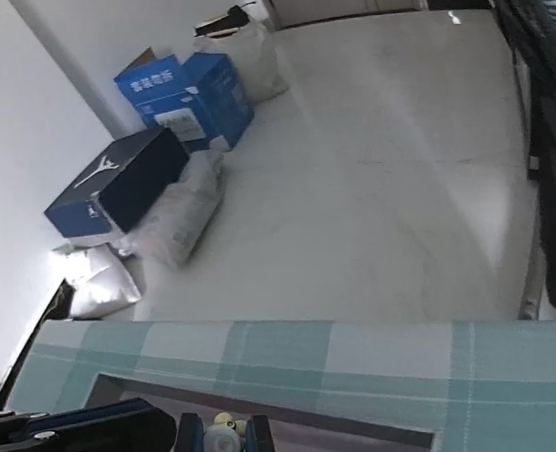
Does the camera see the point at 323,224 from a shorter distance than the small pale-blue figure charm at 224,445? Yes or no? No.
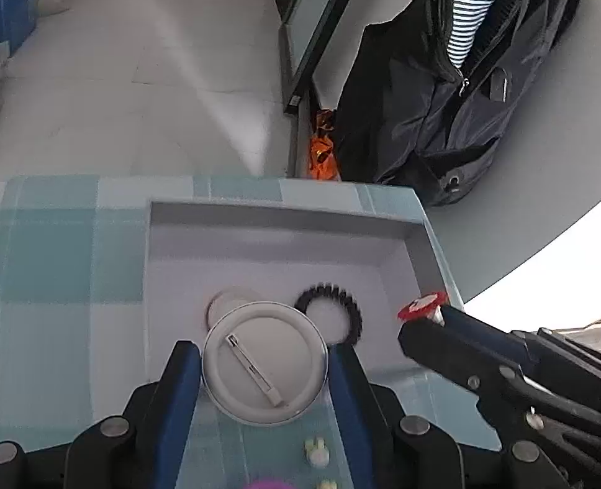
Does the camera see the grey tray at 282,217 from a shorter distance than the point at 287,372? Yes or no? No.
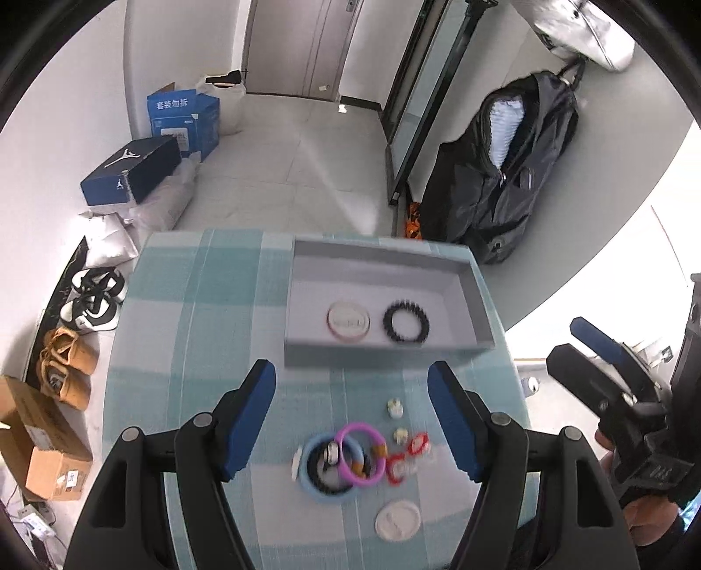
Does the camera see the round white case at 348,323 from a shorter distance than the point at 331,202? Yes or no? Yes.
